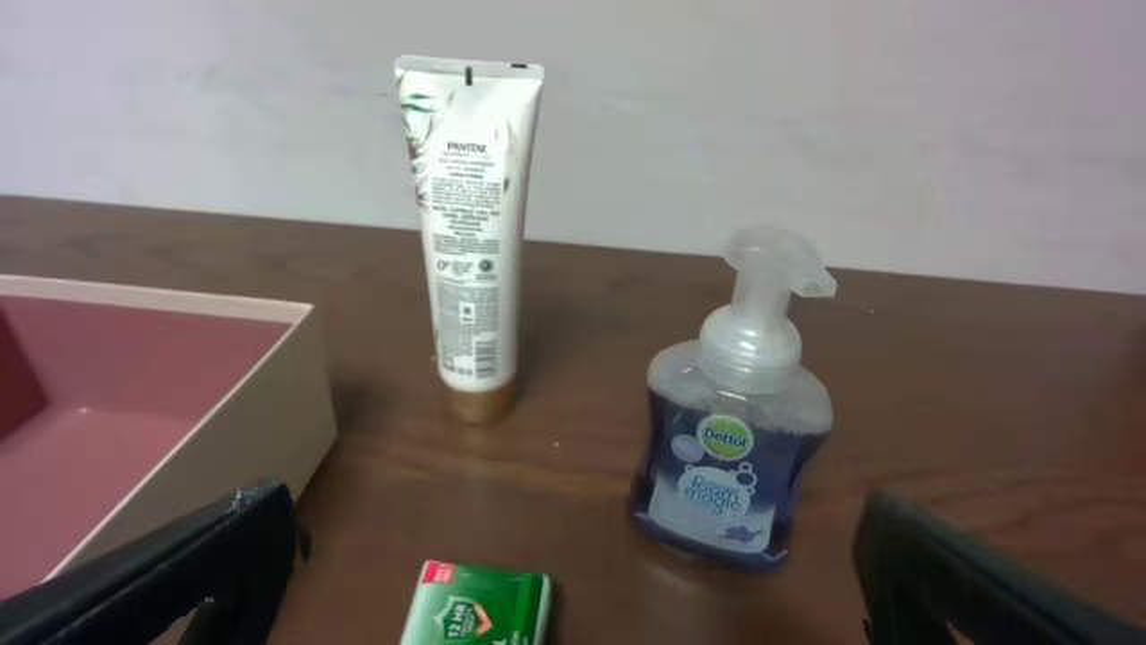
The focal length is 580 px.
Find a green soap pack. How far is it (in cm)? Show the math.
Location: (478, 606)
Endpoints: (412, 602), (548, 602)
Apparent size = 548 - 412 = 136 px
Real size ≈ 5.6 cm
Distance = focal length * real size / apparent size = 580 * 5.6 / 136 = 23.9 cm
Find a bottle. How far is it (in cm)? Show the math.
Location: (742, 405)
Endpoints: (651, 368), (830, 417)
Apparent size = sqrt((830 - 651)^2 + (417 - 368)^2) = 186 px
Real size ≈ 7.8 cm
Distance = focal length * real size / apparent size = 580 * 7.8 / 186 = 24.3 cm
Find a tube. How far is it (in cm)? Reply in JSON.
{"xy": [471, 99], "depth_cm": 28.9}
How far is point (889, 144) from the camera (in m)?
0.527
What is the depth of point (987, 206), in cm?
54.7
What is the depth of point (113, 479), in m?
0.313
